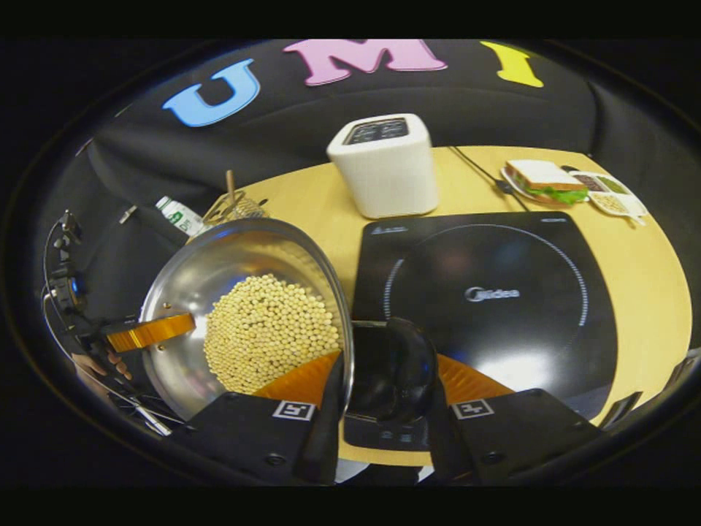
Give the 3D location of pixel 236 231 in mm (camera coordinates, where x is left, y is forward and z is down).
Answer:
(115, 195, -37)

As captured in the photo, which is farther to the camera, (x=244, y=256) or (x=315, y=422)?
(x=244, y=256)

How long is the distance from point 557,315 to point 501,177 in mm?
301

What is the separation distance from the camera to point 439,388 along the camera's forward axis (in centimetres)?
8.2

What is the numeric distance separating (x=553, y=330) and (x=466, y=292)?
100mm

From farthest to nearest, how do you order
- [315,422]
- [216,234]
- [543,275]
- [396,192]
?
[396,192] → [216,234] → [543,275] → [315,422]

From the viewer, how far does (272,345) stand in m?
0.19

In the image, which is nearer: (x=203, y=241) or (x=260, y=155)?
(x=203, y=241)

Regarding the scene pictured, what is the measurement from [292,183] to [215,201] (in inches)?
18.61

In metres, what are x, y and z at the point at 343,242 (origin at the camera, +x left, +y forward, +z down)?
(0.011, 0.331, -0.035)

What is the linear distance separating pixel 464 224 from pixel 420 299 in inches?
4.44

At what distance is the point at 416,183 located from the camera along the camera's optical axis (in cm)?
25.2

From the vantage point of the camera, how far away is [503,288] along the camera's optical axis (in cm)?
16.4

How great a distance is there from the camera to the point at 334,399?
7.9cm

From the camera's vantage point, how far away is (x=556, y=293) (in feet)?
0.45

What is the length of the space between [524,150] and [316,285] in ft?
2.01

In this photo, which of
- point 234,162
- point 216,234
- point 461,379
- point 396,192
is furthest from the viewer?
point 234,162

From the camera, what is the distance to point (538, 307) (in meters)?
0.14

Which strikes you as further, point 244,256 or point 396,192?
point 396,192

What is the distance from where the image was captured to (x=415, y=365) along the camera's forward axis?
96 mm

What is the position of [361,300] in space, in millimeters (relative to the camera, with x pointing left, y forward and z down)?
(-11, 216, 42)

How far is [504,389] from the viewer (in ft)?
0.21

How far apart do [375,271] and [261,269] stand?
0.12m
